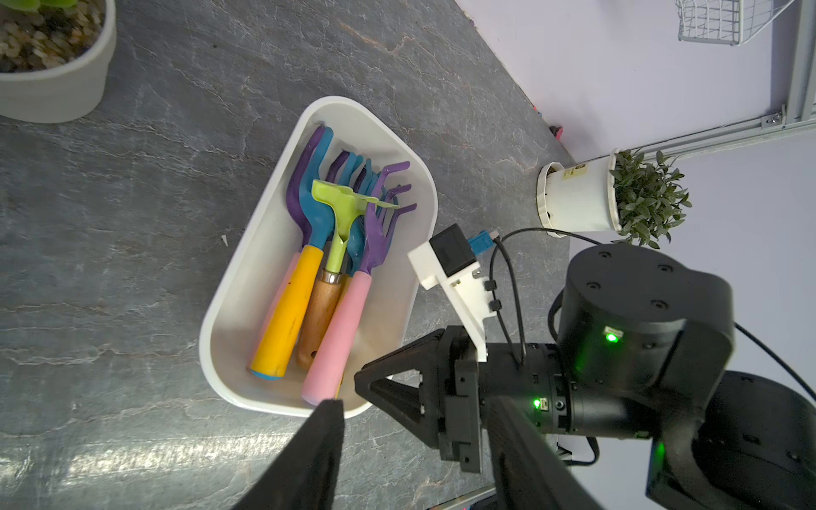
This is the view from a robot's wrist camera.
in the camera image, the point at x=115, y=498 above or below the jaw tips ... below
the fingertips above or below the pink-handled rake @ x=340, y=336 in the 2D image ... below
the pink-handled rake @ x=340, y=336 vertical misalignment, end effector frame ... down: 3 in
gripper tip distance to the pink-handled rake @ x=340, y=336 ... 6 in
